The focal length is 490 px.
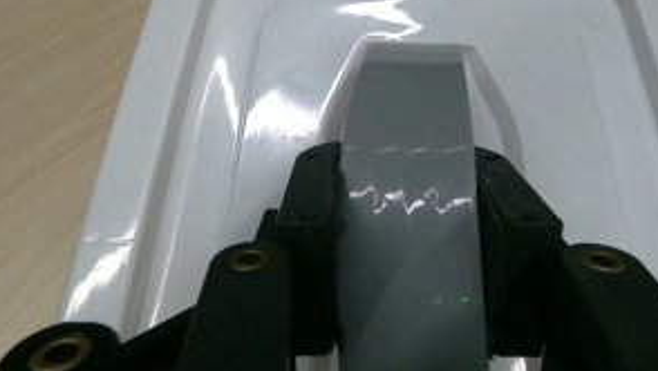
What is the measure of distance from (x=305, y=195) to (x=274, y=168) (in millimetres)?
59

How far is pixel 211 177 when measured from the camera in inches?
5.59

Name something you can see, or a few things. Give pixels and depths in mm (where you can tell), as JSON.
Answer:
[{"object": "lid", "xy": [220, 94], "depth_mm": 161}, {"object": "grey handle", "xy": [410, 103]}]

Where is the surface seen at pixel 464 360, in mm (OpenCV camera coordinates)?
(22, 29, 80)

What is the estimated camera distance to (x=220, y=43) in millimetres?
168

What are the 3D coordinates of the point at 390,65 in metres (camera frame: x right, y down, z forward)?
(0.016, -0.031, 0.125)

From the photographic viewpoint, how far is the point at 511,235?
76 mm

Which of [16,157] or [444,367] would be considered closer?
[444,367]

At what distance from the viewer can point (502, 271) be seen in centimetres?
7.8

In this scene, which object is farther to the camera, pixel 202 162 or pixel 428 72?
pixel 202 162

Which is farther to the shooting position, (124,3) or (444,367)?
(124,3)

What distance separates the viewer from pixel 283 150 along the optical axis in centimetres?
14.7

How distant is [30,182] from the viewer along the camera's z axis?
1.031ft

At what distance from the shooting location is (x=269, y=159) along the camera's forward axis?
0.474ft

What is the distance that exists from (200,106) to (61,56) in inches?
10.13

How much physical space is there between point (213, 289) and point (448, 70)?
0.083 metres

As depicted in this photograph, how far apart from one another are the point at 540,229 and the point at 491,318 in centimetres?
1.8

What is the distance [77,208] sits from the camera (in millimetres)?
305
